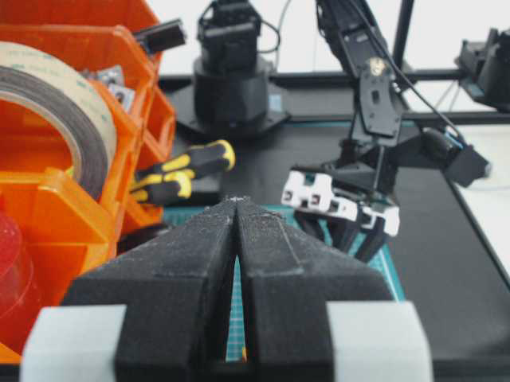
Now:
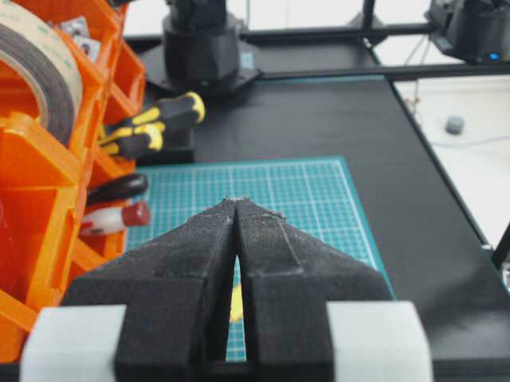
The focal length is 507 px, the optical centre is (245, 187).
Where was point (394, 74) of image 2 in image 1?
[424, 120]
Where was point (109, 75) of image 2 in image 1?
[142, 124]
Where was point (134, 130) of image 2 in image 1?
[163, 178]
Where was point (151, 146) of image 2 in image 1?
[180, 193]
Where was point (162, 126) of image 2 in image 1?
[192, 174]
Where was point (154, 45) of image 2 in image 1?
[185, 85]
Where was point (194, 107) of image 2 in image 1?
[224, 156]
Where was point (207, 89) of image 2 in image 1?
[235, 131]
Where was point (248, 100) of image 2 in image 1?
[275, 143]
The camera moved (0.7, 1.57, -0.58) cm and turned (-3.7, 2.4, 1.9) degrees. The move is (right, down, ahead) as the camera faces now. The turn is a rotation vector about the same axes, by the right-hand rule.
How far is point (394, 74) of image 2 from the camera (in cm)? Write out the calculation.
Match in image 1: (424, 120)
Lens distortion: small
With the camera's turn undone = (424, 120) rotated by (3.7, -2.4, -1.9) degrees = (399, 82)
Parallax in y = 82 - 74 = 8 px, too small to triangulate
Depth by eye ~ 85.9 cm
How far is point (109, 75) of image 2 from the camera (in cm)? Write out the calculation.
Match in image 1: (142, 124)
Lens distortion: small
With the camera's turn undone = (142, 124) rotated by (3.7, -2.4, -1.9) degrees = (116, 94)
Parallax in y = 94 - 75 = 19 px
Pixels from centre = 94 - 187 = -93 px
Depth = (focal length * move down - pixels from centre * move ahead) / parallax = (507 * 1.57 - (-93) * (-0.58)) / 19 = (795.99 - 53.94) / 19 = 742.05 / 19 = 39.1 cm
